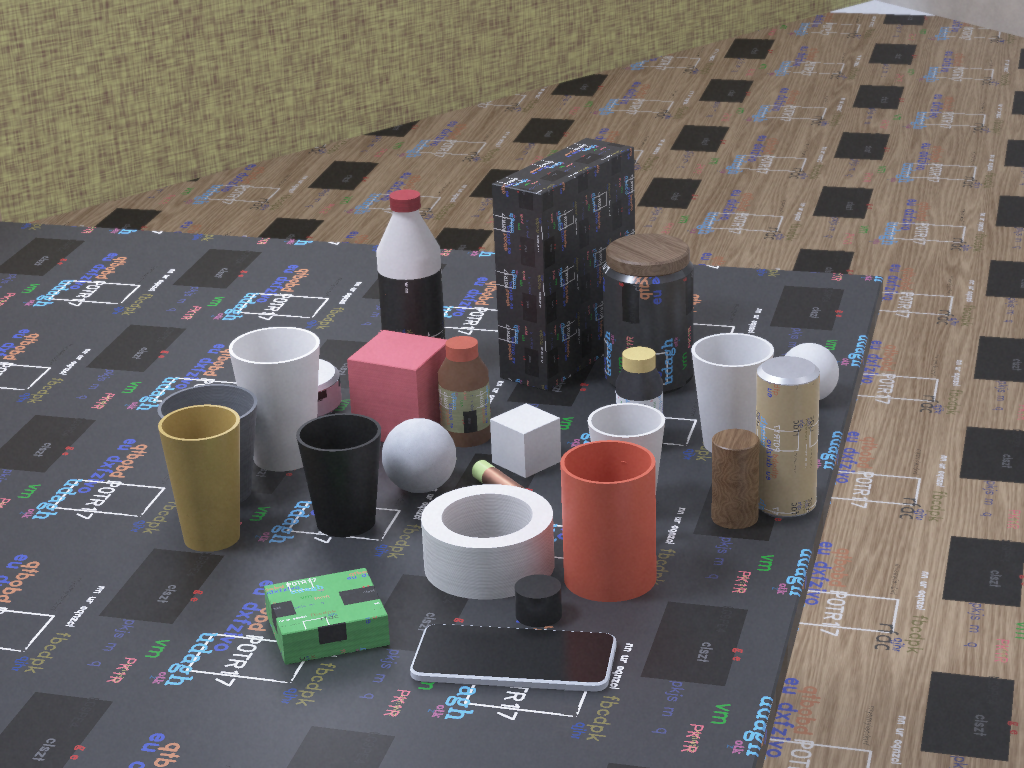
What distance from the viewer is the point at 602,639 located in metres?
1.61

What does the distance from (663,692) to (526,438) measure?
36.9 cm

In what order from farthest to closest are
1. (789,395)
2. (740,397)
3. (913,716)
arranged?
(913,716) → (740,397) → (789,395)

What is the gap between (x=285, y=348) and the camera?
1.92m

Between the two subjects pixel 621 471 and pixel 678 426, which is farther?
pixel 678 426

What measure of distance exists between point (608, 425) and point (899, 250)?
2.73m

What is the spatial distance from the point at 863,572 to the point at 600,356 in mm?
1241

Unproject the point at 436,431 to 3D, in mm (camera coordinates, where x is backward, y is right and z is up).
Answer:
(-1829, -67, -42)

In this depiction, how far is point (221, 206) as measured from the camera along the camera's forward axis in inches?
189.87

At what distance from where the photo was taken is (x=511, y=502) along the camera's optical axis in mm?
1744

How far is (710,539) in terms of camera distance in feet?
5.77

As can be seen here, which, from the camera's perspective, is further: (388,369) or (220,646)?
(388,369)

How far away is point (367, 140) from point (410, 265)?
3264 mm

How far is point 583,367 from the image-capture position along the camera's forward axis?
2081 millimetres

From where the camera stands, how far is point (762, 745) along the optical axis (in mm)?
1498

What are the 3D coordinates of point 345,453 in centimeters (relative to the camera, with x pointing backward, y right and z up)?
(-174.1, -14.0, -5.9)

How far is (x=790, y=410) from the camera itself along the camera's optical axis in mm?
1738

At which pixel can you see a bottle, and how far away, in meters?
(464, 393), 1.910 meters
